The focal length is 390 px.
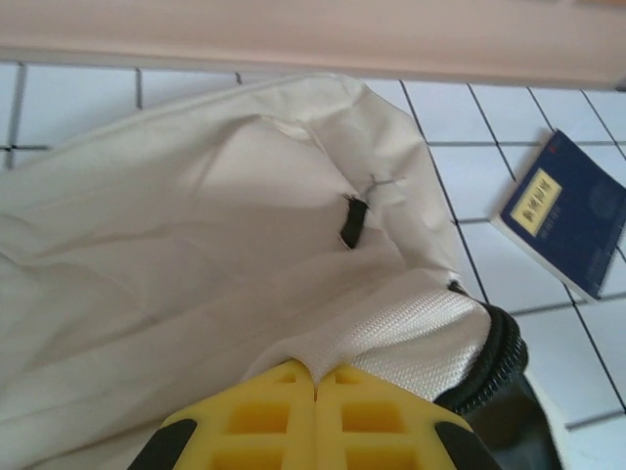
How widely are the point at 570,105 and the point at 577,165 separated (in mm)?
130

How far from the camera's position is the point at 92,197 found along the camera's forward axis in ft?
0.991

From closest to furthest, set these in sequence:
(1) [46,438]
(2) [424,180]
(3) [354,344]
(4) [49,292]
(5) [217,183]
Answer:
1. (3) [354,344]
2. (1) [46,438]
3. (4) [49,292]
4. (5) [217,183]
5. (2) [424,180]

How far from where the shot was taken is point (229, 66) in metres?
0.421

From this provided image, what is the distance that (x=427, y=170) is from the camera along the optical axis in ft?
1.292

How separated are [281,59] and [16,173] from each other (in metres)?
0.289

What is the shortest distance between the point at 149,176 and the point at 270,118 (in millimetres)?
122

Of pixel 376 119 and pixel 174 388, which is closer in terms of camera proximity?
pixel 174 388

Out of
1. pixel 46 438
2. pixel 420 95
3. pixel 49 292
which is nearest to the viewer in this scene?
pixel 46 438

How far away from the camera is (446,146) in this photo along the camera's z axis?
44.2cm

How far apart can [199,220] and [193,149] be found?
7.0cm

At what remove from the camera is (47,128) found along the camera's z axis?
335 mm

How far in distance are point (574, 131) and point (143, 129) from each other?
1.742ft

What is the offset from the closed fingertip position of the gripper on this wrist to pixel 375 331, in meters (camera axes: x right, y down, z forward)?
(0.014, -0.011, 0.000)

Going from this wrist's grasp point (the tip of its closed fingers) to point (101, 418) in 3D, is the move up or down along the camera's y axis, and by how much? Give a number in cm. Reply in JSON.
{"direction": "down", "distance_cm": 7.6}

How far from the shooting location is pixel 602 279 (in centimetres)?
39.9

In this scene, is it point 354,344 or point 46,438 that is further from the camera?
point 46,438

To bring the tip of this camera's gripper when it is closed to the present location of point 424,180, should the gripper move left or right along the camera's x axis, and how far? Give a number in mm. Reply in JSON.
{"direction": "right", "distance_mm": 112}

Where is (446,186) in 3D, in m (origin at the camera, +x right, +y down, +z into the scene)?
(0.145, -0.054, 0.414)

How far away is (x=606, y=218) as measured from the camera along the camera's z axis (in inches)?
17.33

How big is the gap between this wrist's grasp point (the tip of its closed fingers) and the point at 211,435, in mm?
37

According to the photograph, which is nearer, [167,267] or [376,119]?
[167,267]

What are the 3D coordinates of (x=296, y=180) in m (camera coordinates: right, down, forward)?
(-0.013, -0.050, 0.341)

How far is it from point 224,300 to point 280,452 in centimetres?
23.3

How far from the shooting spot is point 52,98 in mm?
350

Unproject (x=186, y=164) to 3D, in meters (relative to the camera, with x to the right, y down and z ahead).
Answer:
(-0.106, -0.061, 0.329)

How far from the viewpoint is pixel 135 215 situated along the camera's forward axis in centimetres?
30.5
